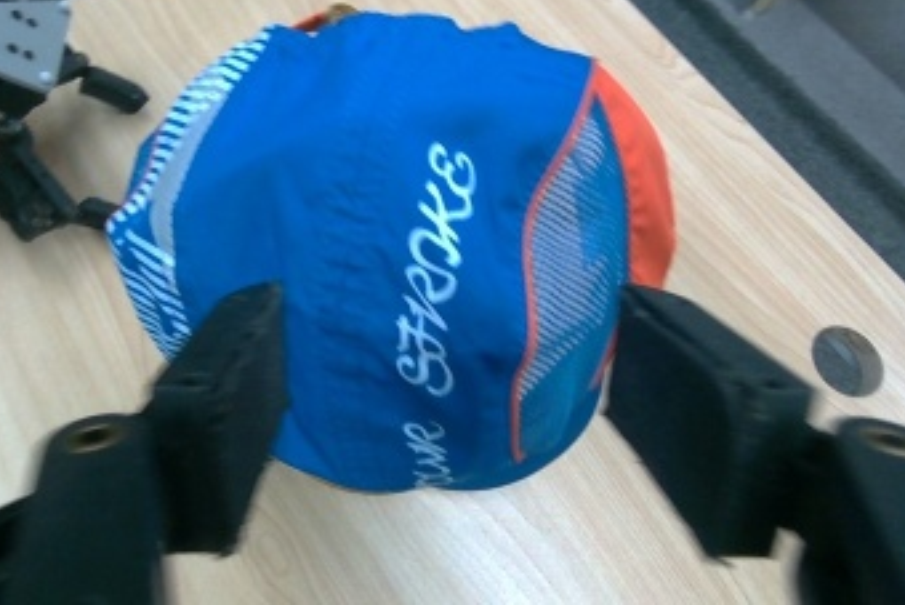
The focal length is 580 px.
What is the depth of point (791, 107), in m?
1.235
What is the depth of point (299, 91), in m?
0.142
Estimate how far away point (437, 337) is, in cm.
13.4
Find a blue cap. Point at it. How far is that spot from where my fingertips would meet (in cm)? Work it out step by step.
Where the fingertips would meet: at (444, 318), depth ≈ 11.2 cm
Blue cap: at (395, 233), depth ≈ 12.9 cm
Forward = object depth - fingertip depth = 12.9 - 11.2 = 1.7 cm
Right of the fingertips ≈ -0.9 cm
Down from the fingertips ≈ -1.8 cm
Straight-line distance = sqrt(forward^2 + right^2 + down^2) = sqrt(1.7^2 + (-0.9)^2 + (-1.8)^2) = 2.6 cm
